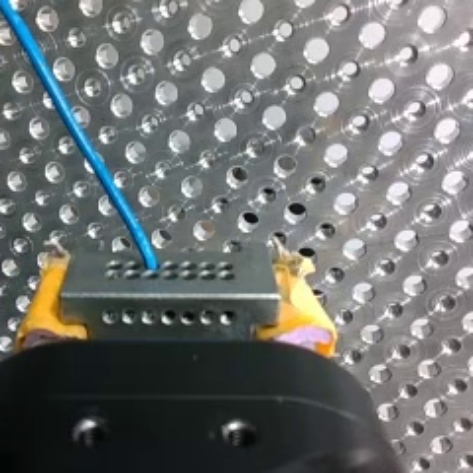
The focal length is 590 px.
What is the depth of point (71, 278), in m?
0.12
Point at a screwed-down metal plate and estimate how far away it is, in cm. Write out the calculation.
Position in the image: (207, 298)
Endpoints: (61, 295), (278, 291)
Size in pixels = √((278 − 61)² + (295 − 291)²) = 217 px
Actual size ≈ 4.2 cm
Depth = focal length × actual size ÷ size in pixels = 590 × 4.2 ÷ 217 = 11.4 cm
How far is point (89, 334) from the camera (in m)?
0.12
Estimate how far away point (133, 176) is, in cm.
25.7
